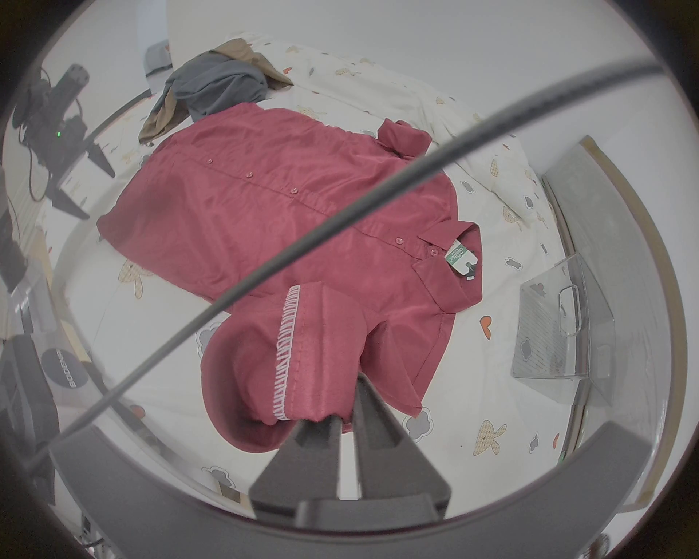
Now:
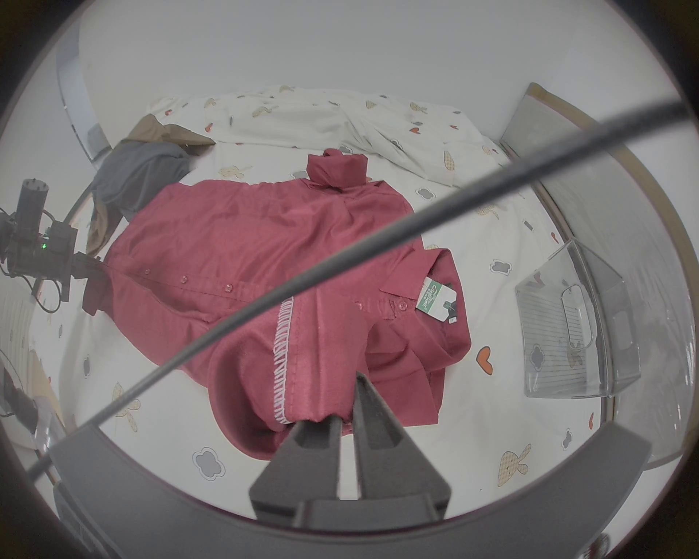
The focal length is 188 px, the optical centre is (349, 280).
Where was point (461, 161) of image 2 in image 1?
[504, 173]
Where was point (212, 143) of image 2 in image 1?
[290, 84]
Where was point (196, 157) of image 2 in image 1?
[272, 90]
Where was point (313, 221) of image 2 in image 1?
[377, 168]
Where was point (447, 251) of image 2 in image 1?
[476, 227]
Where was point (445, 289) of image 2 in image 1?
[469, 254]
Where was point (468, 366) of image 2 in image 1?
[473, 323]
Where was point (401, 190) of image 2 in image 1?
[449, 175]
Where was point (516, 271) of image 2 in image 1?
[524, 273]
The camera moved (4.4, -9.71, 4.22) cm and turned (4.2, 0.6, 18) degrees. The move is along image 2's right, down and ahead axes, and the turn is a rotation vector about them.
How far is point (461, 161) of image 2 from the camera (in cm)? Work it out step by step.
In image 1: (504, 173)
Lens distortion: too large to triangulate
Estimated depth ≈ 38.3 cm
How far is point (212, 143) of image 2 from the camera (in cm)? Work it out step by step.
In image 1: (290, 84)
Lens distortion: too large to triangulate
Estimated depth ≈ 42.8 cm
